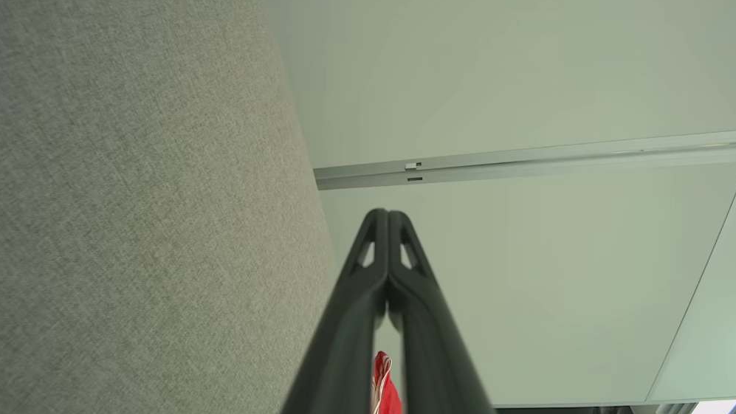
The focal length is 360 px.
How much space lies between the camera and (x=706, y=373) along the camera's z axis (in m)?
1.101

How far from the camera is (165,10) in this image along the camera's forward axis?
0.620ft

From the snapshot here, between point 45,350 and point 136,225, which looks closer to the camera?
point 45,350

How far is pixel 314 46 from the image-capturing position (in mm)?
682

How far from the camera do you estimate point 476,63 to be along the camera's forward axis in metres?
0.674

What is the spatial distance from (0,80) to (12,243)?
2.16 inches

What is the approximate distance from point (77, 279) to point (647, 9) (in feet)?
2.751

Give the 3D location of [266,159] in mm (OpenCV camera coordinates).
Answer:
(-82, -39, 295)

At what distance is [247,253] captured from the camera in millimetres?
256

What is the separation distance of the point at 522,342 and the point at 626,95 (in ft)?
2.453

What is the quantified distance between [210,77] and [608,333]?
122.3 cm

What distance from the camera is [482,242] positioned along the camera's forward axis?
905mm

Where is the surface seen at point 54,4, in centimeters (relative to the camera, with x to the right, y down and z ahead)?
(-12.0, -7.8, 13.3)

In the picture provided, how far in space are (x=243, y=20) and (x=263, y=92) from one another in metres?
0.055

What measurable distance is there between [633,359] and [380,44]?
1.184 metres

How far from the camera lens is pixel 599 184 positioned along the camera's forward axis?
78.6 centimetres

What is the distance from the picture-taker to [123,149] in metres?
0.162

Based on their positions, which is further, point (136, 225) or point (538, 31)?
point (538, 31)

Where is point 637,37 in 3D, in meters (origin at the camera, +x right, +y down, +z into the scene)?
(0.482, -0.305, 0.620)

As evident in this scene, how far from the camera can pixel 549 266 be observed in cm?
92.4

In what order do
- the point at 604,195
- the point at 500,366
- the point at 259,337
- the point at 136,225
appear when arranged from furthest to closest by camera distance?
the point at 500,366
the point at 604,195
the point at 259,337
the point at 136,225

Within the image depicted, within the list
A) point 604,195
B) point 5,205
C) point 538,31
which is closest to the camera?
point 5,205

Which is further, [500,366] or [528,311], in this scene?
[500,366]
